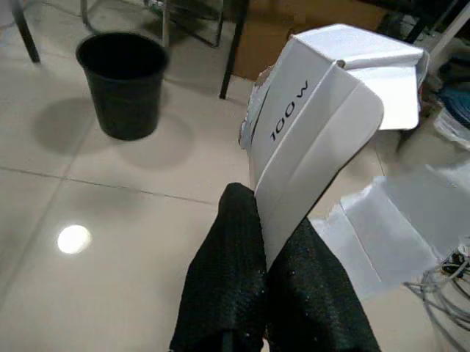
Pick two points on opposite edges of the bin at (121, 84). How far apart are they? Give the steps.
Real span ≈ 22.6 cm
Endpoints: (91, 96), (163, 70)
Apparent span = √((163 − 91)² + (96 − 70)²) = 77 px
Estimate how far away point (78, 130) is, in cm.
96.7
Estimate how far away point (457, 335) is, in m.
0.837
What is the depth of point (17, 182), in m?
0.831
